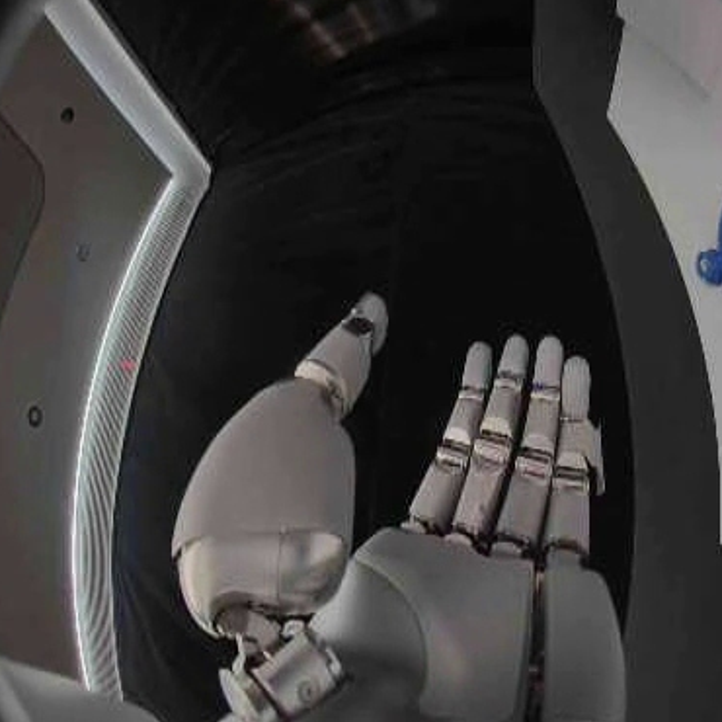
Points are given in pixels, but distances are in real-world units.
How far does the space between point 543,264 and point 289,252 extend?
0.756 m

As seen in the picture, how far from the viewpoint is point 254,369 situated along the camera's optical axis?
0.769 metres

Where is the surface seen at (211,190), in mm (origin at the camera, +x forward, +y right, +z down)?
(1316, -876, -789)

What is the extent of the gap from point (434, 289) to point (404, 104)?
775mm

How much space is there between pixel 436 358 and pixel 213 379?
0.715 meters

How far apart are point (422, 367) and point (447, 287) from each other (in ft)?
0.574

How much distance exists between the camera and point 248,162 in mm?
1221

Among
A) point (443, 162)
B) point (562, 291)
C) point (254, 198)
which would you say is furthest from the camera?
point (254, 198)

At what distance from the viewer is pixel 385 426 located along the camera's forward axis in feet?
1.889

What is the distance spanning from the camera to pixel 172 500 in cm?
77.1

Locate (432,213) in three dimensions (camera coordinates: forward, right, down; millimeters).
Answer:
(699, 195, -338)

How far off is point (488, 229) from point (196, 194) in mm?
1614

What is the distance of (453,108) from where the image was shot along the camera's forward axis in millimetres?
816

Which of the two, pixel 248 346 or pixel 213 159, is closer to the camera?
pixel 248 346

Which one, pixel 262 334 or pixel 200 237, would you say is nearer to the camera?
pixel 262 334

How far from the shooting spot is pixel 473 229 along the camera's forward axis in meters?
0.639

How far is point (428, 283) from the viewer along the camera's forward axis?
0.639 meters

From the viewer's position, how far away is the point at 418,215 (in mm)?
712

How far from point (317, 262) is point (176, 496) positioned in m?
0.794

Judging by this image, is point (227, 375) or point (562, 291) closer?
point (562, 291)

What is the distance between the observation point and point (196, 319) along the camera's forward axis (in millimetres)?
976

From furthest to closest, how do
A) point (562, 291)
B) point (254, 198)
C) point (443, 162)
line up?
1. point (254, 198)
2. point (443, 162)
3. point (562, 291)

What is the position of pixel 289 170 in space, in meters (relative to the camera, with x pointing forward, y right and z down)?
(1.031, -0.317, -0.652)
